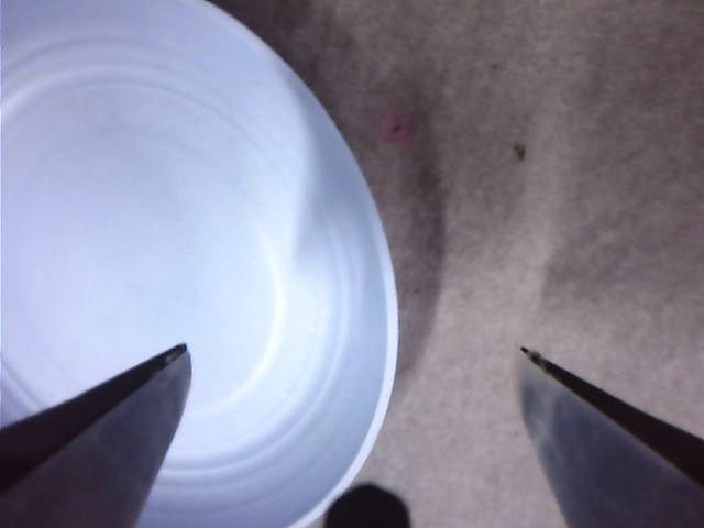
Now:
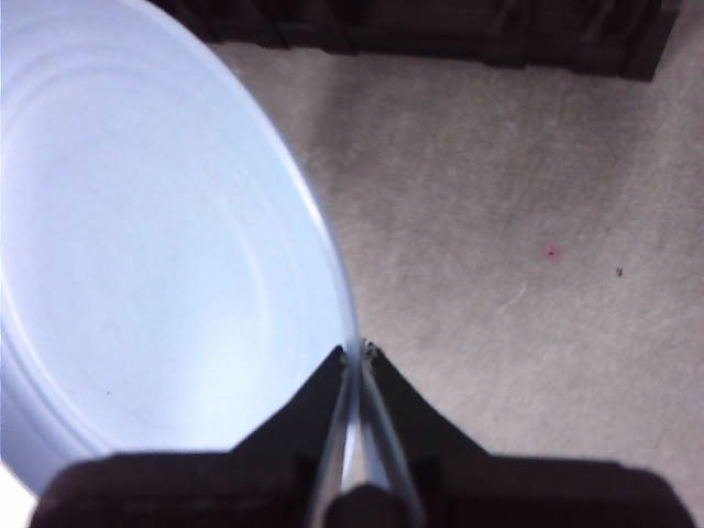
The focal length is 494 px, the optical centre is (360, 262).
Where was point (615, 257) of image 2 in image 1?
[511, 125]
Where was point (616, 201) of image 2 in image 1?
[509, 4]
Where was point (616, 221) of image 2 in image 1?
[511, 48]
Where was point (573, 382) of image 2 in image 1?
[453, 352]
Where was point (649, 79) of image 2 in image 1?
out of view
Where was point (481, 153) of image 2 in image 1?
out of view
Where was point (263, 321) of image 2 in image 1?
out of view
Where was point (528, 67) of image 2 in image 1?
out of view
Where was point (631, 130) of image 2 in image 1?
out of view
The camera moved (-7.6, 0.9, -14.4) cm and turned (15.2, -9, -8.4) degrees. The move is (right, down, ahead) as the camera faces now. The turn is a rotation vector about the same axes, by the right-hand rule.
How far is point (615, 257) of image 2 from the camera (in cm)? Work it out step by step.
Same point in image 1: (511, 125)
Lens distortion: small
Without the rotation = (511, 125) rotated by (-15.2, 9, 8.4) degrees = (604, 285)
Disparity in y = 285 - 257 = 28 px
Pixels from centre = 285 - 262 = 23 px
Depth = (focal length × move down - pixels from centre × move ahead) / disparity = (494 × 0.9 - 23 × (-14.4)) / 28 = (444.6 - (-331.2)) / 28 = 775.8 / 28 = 27.7 cm
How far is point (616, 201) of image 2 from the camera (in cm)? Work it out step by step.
Same point in image 1: (509, 4)
Lens distortion: small
Without the rotation = (509, 4) rotated by (-15.2, 9, 8.4) degrees = (607, 171)
Disparity in y = 171 - 201 = -30 px
Pixels from centre = 171 - 262 = -91 px
Depth = (focal length × move down - pixels from centre × move ahead) / disparity = (494 × 0.9 - (-91) × (-14.4)) / (-30) = (444.6 - 1310.4) / (-30) = -865.8 / (-30) = 28.9 cm
